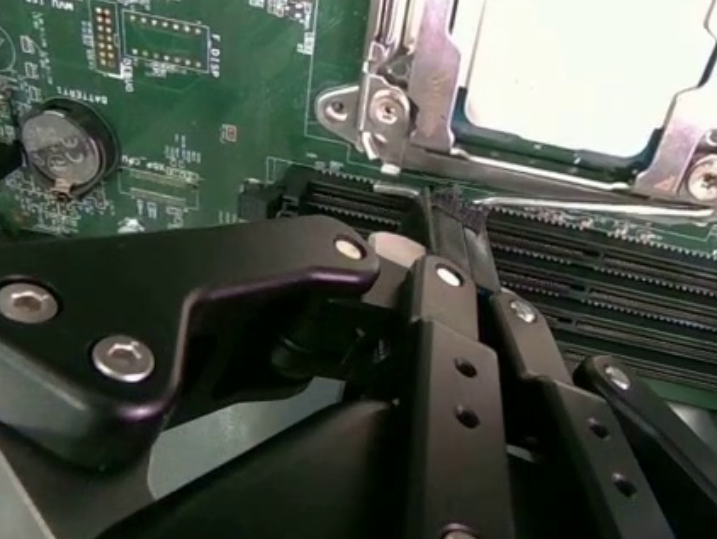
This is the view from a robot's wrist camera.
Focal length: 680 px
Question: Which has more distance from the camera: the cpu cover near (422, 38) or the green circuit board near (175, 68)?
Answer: The green circuit board.

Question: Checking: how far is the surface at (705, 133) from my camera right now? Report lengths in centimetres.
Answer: 13.3 centimetres.

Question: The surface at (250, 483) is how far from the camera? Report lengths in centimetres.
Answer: 7.2 centimetres.

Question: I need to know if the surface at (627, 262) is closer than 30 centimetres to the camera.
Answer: Yes.

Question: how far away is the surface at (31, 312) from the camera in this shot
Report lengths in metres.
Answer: 0.075 metres.

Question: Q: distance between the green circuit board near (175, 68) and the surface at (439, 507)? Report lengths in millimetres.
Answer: 123 millimetres.

